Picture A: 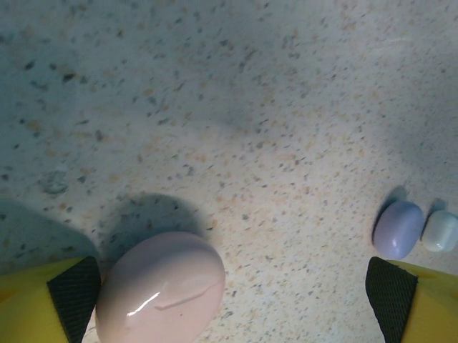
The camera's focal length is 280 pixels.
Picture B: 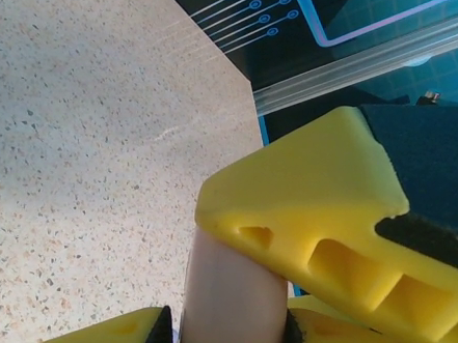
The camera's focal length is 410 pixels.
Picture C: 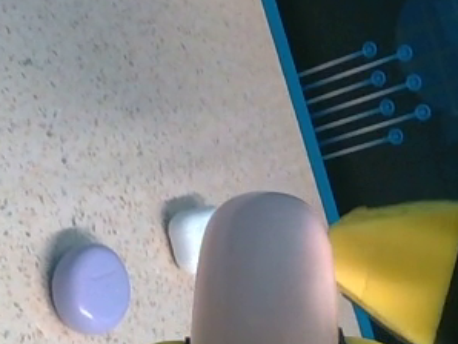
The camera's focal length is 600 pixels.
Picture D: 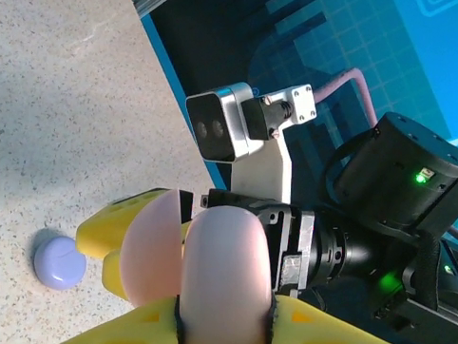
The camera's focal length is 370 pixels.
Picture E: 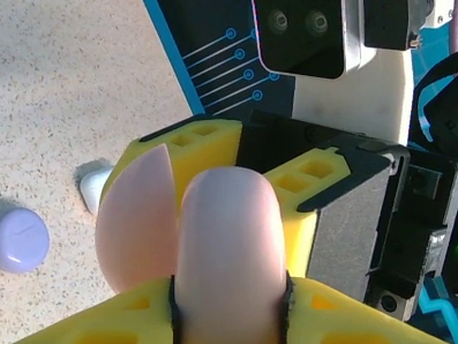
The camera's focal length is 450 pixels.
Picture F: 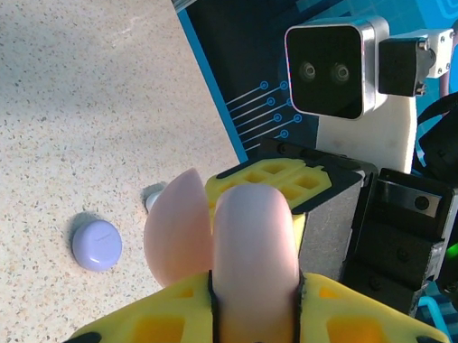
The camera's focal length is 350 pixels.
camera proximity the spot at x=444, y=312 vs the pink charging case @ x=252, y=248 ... pink charging case @ x=252, y=248
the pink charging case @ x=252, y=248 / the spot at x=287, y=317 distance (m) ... 0.016
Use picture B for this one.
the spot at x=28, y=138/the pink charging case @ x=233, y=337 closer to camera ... pink charging case @ x=233, y=337
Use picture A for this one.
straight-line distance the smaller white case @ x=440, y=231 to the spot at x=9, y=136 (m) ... 0.347
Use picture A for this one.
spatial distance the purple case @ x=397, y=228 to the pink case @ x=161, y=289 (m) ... 0.189
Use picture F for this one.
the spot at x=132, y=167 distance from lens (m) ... 0.443
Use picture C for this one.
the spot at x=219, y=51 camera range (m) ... 0.569
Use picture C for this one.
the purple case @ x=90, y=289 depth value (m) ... 0.320
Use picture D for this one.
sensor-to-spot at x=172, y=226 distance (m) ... 0.153
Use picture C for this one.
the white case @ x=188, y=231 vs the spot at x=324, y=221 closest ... white case @ x=188, y=231
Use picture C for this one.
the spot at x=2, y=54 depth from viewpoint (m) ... 0.337
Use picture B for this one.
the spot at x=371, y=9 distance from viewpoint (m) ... 0.626
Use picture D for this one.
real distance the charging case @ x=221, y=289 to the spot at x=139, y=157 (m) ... 0.473
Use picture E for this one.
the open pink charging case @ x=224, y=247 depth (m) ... 0.078
